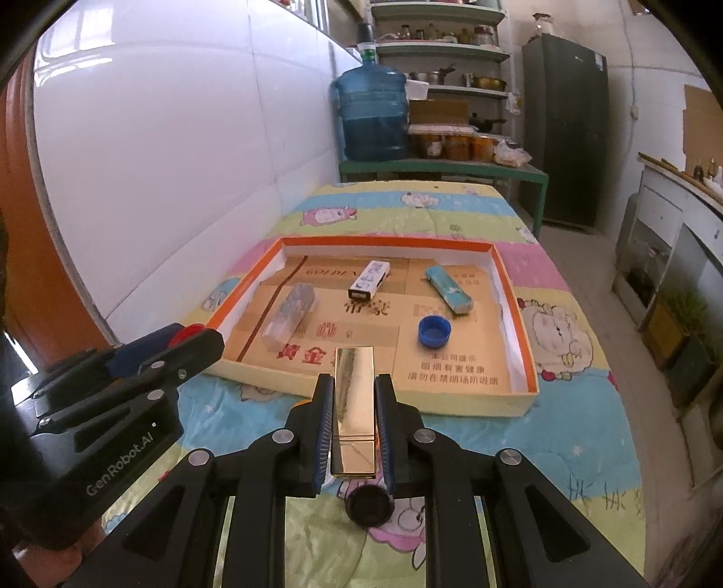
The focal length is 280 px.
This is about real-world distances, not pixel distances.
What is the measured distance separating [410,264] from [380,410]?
0.928ft

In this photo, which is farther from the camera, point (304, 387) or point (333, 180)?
point (333, 180)

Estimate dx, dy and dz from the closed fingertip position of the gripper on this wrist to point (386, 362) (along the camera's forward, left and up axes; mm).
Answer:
(110, -25, -10)

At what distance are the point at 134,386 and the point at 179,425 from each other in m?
0.027

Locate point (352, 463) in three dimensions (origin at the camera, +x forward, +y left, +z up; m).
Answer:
(0.097, 0.002, -0.060)

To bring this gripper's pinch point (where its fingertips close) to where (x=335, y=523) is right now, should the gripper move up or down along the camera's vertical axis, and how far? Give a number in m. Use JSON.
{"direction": "down", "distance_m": 0.101}

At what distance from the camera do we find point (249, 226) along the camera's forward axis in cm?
46.6

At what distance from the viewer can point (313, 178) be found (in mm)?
738

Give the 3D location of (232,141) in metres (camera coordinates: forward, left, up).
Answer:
(0.380, 0.211, 0.286)

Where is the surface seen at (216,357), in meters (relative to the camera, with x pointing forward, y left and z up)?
(0.139, 0.078, -0.027)

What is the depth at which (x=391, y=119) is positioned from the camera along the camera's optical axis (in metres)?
0.864

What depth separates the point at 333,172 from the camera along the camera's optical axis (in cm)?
90.0

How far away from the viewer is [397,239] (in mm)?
356

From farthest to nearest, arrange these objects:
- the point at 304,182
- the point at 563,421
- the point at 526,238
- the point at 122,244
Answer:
the point at 304,182 > the point at 526,238 > the point at 122,244 > the point at 563,421

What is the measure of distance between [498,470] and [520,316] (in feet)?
0.645

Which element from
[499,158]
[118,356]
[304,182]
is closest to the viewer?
[118,356]

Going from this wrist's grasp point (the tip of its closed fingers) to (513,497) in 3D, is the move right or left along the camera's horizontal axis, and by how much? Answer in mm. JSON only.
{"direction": "right", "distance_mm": 37}

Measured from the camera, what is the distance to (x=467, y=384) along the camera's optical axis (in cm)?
21.2

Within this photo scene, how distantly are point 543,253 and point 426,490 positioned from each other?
0.436 meters

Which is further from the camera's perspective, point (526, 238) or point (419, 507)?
point (526, 238)

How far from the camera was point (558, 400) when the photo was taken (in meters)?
0.183

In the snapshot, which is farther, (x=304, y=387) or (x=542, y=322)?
(x=542, y=322)

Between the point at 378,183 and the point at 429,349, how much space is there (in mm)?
603

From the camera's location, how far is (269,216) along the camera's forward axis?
1.734 feet

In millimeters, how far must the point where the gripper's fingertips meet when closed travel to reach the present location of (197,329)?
101

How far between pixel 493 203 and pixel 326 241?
1.365 ft

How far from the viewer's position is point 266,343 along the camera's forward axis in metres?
0.257
